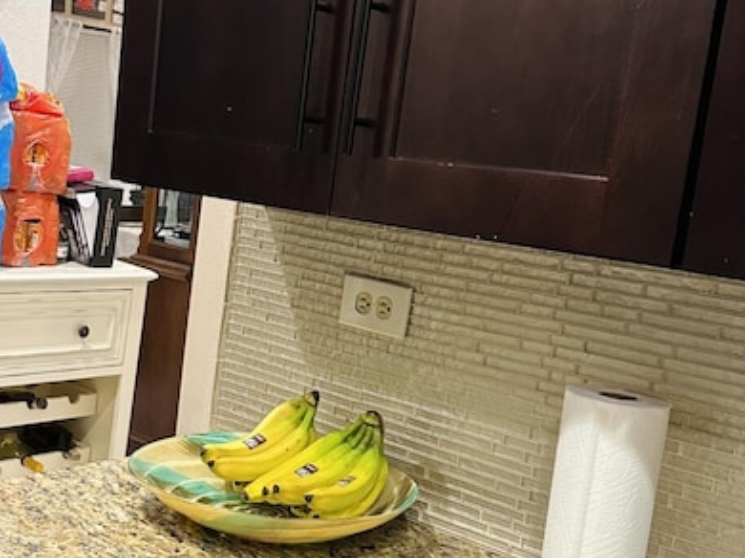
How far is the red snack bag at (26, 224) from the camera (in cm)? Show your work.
Edges: (30, 192), (30, 267)
Real span: about 19.8 cm
Span in the image = 267 - 192 = 75 px
Focal length: about 1120 px
Depth = focal length * real span / span in the image = 1120 * 19.8 / 75 = 295.7 cm
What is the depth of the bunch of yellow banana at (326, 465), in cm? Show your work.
Edges: (245, 501), (383, 426)
Real span: about 20.6 cm
Span in the image = sqrt((383 - 245)^2 + (501 - 426)^2) = 157 px
Depth = focal length * real span / span in the image = 1120 * 20.6 / 157 = 147.0 cm
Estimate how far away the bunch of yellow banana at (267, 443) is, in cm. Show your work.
Edges: (204, 463), (319, 399)
Real span: about 18.0 cm
Span in the image = sqrt((319 - 204)^2 + (463 - 399)^2) = 132 px
Depth = focal length * real span / span in the image = 1120 * 18.0 / 132 = 152.7 cm
